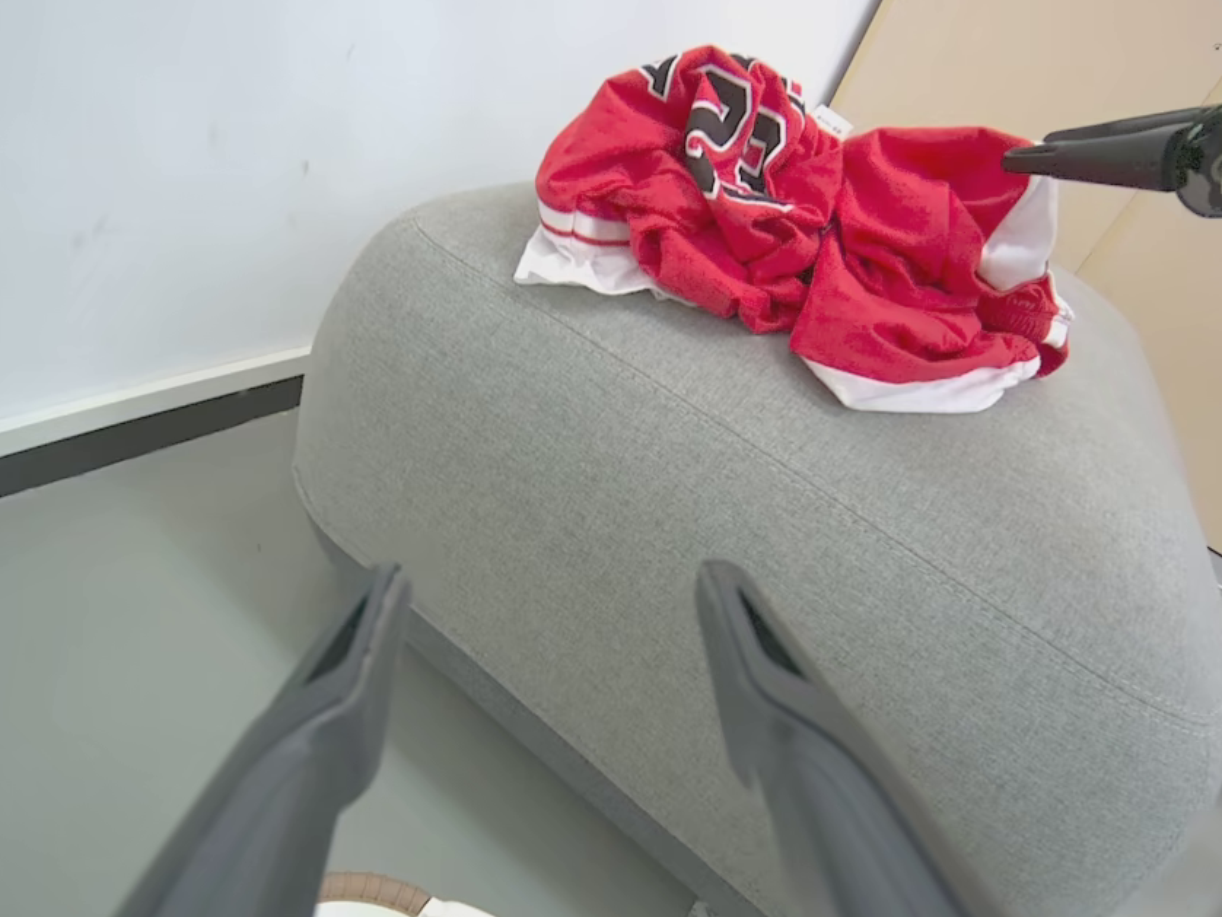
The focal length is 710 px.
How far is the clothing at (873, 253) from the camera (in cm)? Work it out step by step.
Physical size ~ 30.2 cm
Endpoints: (546, 156), (1069, 312)
Size in the image = sqrt((1069 - 546)**2 + (312 - 156)**2) = 546 px
Depth = focal length * physical size / size in the image = 710 * 30.2 / 546 = 39.3 cm
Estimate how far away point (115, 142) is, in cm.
48.4
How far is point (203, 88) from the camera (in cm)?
50.8
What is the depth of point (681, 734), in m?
0.39
